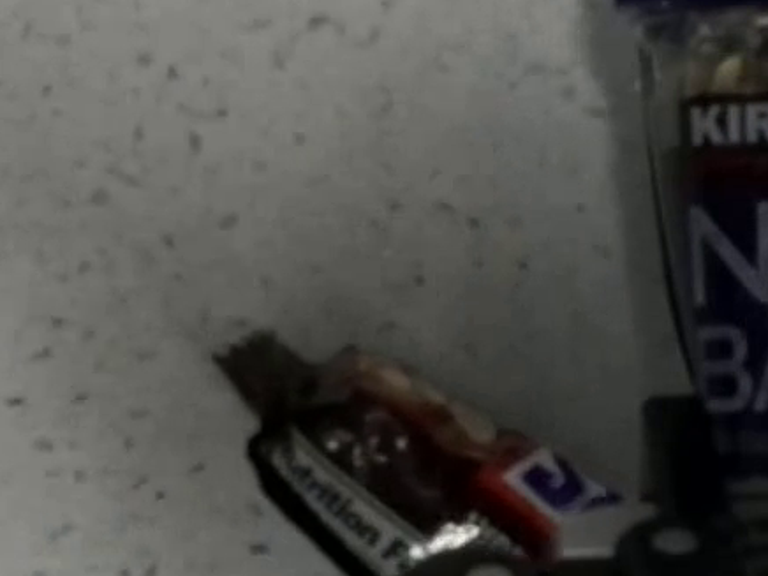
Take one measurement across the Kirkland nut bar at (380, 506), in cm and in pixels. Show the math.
True size ≈ 2.7 cm
Opposite edges: (345, 570), (444, 395)
Apparent size = √((444 - 345)² + (570 - 395)²) = 201 px
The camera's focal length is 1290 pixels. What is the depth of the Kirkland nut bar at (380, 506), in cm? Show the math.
Distance from the camera = focal length × true size / apparent size = 1290 × 2.7 / 201 = 17.3 cm
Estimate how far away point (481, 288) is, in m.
0.190
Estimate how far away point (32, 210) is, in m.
0.194
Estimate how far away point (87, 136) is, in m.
0.191
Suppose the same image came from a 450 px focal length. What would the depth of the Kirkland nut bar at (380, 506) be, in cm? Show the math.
Distance from the camera = focal length × true size / apparent size = 450 × 2.7 / 201 = 6.0 cm
